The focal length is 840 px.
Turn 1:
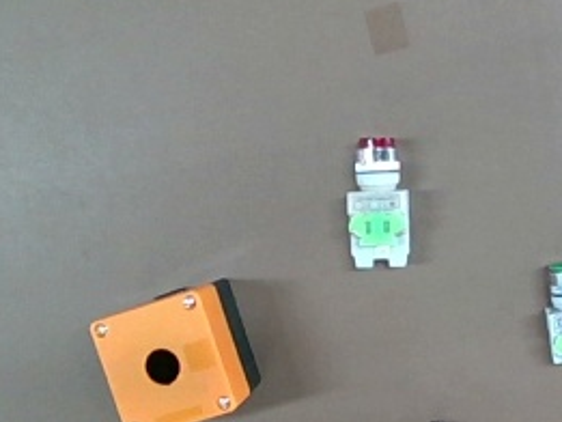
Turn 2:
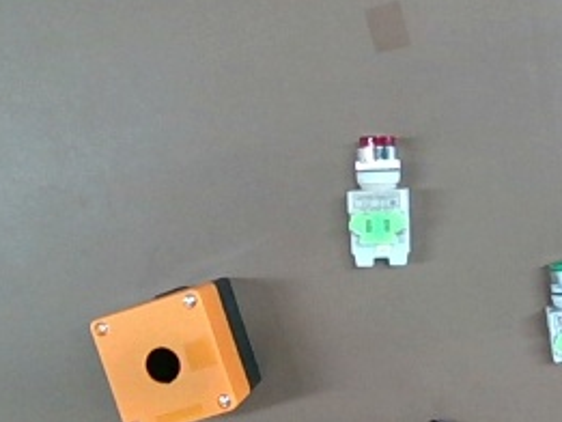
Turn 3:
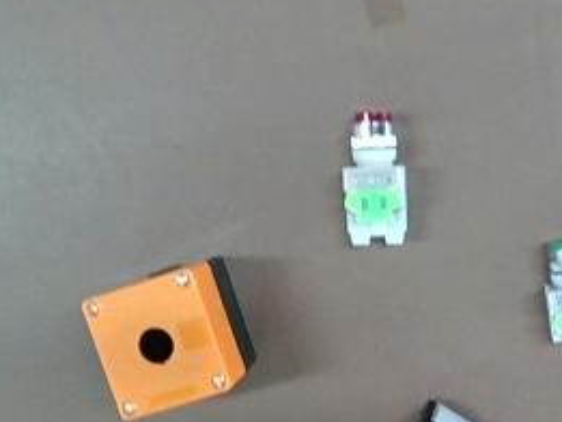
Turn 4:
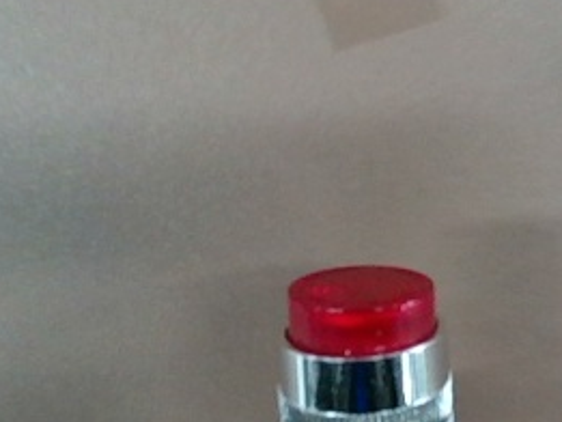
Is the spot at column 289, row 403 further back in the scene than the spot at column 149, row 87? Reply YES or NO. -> NO
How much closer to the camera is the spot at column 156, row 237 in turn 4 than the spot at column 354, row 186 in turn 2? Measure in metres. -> 0.378 metres
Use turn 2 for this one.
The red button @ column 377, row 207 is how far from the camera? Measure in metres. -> 0.521 metres
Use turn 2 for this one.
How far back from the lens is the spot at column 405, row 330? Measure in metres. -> 0.546 metres
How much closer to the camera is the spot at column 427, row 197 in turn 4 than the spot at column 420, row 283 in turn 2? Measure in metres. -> 0.383 metres
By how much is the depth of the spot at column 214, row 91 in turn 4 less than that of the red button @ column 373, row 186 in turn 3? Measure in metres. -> 0.349 metres
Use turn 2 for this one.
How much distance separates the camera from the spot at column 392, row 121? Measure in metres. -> 0.540 metres
